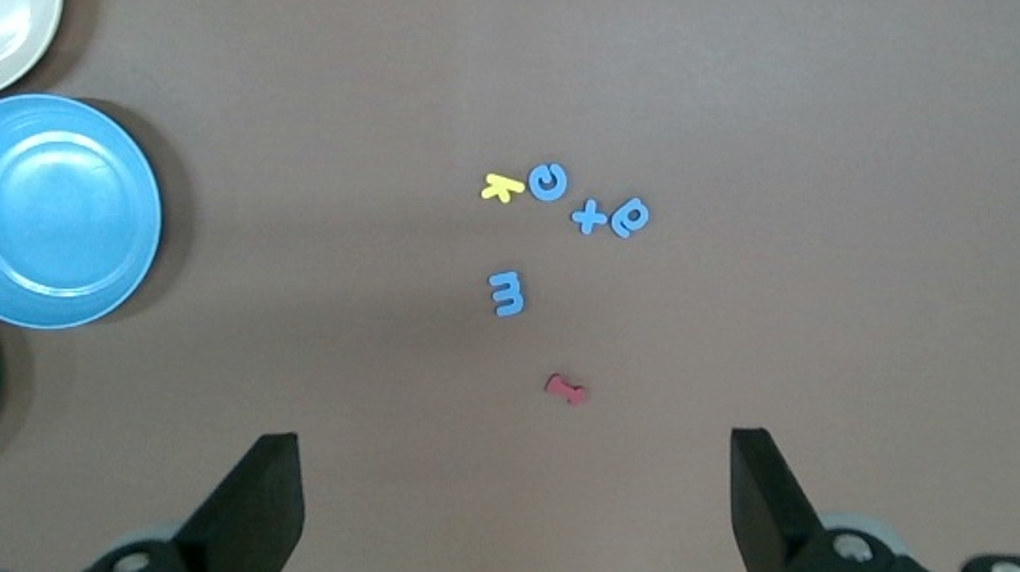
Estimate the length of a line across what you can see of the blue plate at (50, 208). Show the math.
True size: about 19.8 cm
Edge pixels: (58, 97), (58, 329)
Size in the image = 329 - 97 = 232 px
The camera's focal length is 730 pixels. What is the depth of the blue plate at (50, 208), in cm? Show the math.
Distance = focal length * true size / size in the image = 730 * 19.8 / 232 = 62.3 cm
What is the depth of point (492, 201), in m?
0.629
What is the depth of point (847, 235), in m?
0.628
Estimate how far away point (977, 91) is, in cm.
61.6
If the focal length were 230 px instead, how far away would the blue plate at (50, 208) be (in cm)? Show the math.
Distance = focal length * true size / size in the image = 230 * 19.8 / 232 = 19.6 cm
